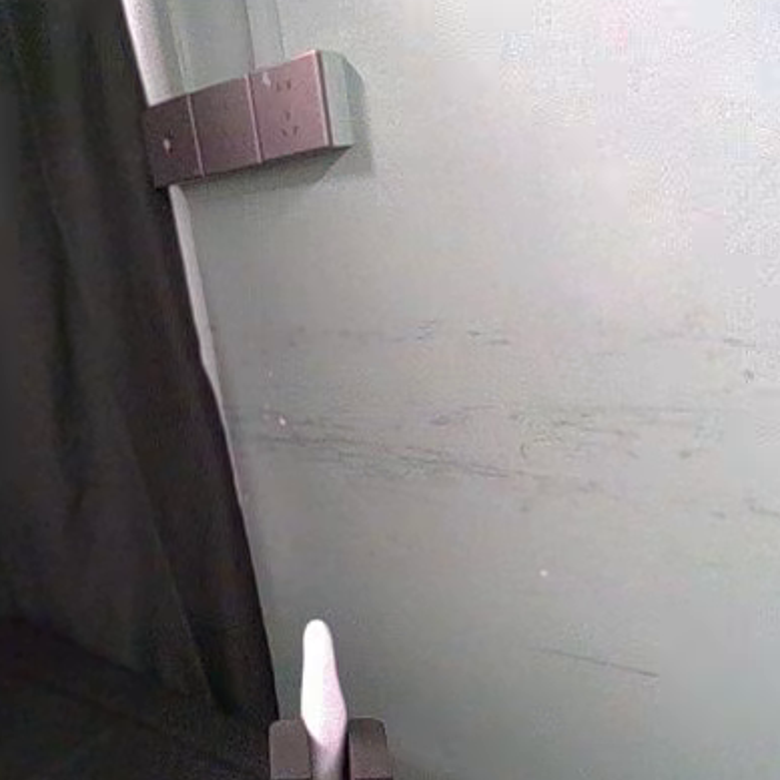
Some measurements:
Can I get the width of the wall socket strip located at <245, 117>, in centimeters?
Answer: Roughly 8.5 centimeters.
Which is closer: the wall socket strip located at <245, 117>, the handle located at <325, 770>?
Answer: That's the handle.
